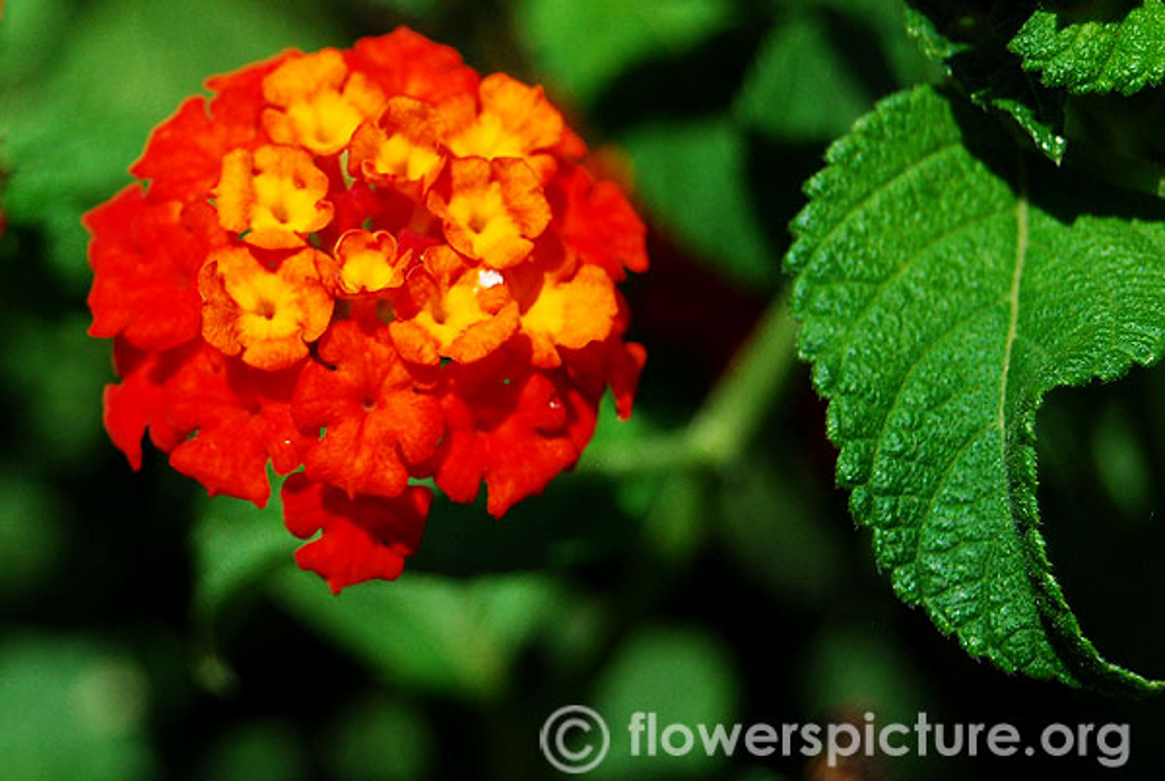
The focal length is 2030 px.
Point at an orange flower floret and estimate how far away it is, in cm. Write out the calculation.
Position in the image: (366, 412)
Endpoints: (340, 323), (389, 496)
Apparent size = √((389 − 340)² + (496 − 323)²) = 180 px
Physical size ≈ 1.1 cm
Depth = focal length × physical size ÷ apparent size = 2030 × 1.1 ÷ 180 = 12.4 cm
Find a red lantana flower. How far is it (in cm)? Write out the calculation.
Position in the image: (366, 292)
Endpoints: (90, 307), (645, 269)
Apparent size = √((645 − 90)² + (307 − 269)²) = 556 px
Physical size ≈ 3.6 cm
Depth = focal length × physical size ÷ apparent size = 2030 × 3.6 ÷ 556 = 13.1 cm
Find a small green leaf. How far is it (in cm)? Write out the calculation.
Position in the image: (964, 362)
Endpoints: (929, 88), (998, 665)
Apparent size = √((998 − 929)² + (665 − 88)²) = 581 px
Physical size ≈ 3.9 cm
Depth = focal length × physical size ÷ apparent size = 2030 × 3.9 ÷ 581 = 13.6 cm
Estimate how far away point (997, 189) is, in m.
0.142
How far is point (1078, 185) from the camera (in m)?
0.143
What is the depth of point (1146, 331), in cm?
13.0
